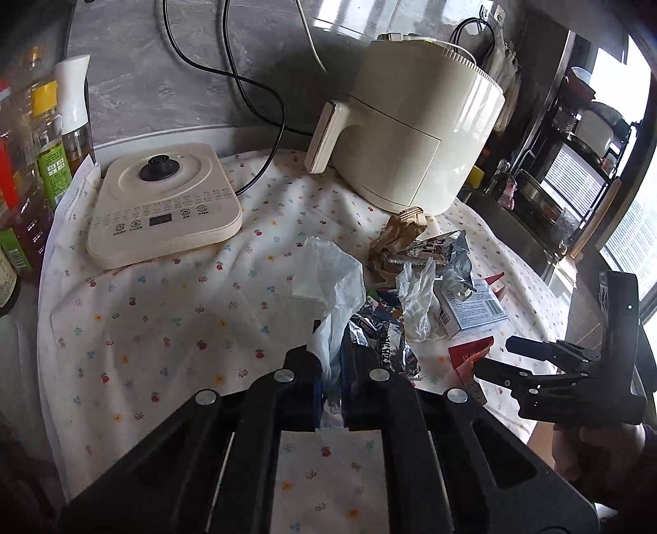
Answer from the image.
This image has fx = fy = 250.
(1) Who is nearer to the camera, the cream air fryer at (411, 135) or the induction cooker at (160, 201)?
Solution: induction cooker
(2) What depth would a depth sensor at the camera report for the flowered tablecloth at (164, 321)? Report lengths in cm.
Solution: 16.4
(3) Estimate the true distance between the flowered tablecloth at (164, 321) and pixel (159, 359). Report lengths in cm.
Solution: 3.2
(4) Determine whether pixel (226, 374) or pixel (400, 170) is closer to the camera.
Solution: pixel (226, 374)
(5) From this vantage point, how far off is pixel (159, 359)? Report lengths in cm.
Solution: 14.4
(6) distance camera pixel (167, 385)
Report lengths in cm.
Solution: 13.5
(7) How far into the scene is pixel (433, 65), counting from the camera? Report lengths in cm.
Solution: 20.7
